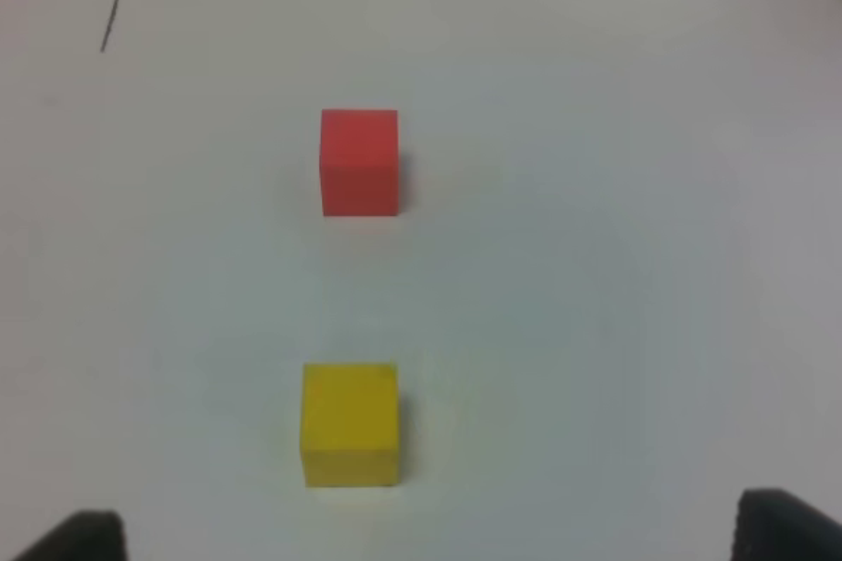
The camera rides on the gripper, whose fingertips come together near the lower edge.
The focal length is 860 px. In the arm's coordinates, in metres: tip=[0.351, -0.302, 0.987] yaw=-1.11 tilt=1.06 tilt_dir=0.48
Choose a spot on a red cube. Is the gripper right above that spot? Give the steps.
Red cube: at (359, 158)
Where the gripper would land: below the image
Offset right in the image ≈ -0.016 m
Offset up in the image ≈ 0.281 m
Image right, in the arm's axes = (cos(yaw), sin(yaw)) = (cos(-1.11), sin(-1.11)) = (0.445, -0.896)
Image up, in the arm's axes = (-sin(yaw), cos(yaw)) = (0.896, 0.445)
Move = offset right × image right + offset up × image up = -0.016 × (0.445, -0.896) + 0.281 × (0.896, 0.445) = (0.245, 0.139) m
Goal = tip + move = (0.351, -0.302) + (0.245, 0.139) = (0.596, -0.163) m
Distance to move = √(0.245² + 0.139²) = 0.282 m
Lined up (within 0.02 m)? 0.282 ≥ 0.02, so no
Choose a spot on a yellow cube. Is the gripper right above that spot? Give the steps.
Yellow cube: at (349, 423)
Where the gripper would land: below the image
Offset right in the image ≈ -0.019 m
Offset up in the image ≈ 0.135 m
Image right, in the arm's axes = (cos(yaw), sin(yaw)) = (cos(-1.11), sin(-1.11)) = (0.445, -0.896)
Image up, in the arm's axes = (-sin(yaw), cos(yaw)) = (0.896, 0.445)
Move = offset right × image right + offset up × image up = -0.019 × (0.445, -0.896) + 0.135 × (0.896, 0.445) = (0.113, 0.077) m
Goal = tip + move = (0.351, -0.302) + (0.113, 0.077) = (0.464, -0.225) m
Distance to move = √(0.113² + 0.077²) = 0.137 m
Lined up (within 0.02 m)? 0.137 ≥ 0.02, so no
